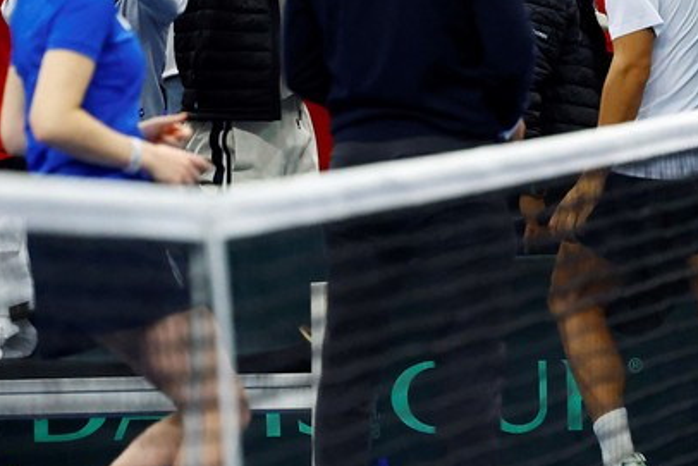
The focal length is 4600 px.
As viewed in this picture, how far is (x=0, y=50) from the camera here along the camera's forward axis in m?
20.6

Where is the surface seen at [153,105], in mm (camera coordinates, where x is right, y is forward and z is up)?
(-805, 19014, 525)

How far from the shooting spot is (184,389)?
8165 mm

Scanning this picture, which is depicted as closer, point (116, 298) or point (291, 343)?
point (116, 298)

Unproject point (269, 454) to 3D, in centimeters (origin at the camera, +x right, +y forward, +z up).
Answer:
(-33, 1903, -92)

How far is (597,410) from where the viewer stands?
565 inches

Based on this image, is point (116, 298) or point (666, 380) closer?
point (116, 298)

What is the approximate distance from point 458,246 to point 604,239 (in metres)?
1.66

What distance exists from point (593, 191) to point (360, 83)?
136cm

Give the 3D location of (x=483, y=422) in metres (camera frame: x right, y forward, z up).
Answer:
(0.32, 10.87, -0.45)

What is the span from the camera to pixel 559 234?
36.3 feet

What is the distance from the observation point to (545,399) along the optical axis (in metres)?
16.9

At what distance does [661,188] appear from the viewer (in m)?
12.3

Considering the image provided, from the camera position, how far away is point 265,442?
753 inches

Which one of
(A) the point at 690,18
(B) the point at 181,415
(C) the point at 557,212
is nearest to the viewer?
(B) the point at 181,415

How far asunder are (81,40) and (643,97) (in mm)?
5202

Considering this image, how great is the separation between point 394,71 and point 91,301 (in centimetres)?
210

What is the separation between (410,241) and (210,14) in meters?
8.09

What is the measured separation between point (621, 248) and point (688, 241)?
1.76 feet

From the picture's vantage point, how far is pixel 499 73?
38.8ft

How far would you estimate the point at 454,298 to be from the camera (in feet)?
33.8

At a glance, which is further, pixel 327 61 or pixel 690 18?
pixel 690 18

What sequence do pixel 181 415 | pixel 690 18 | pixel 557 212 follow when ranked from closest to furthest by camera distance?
1. pixel 181 415
2. pixel 557 212
3. pixel 690 18
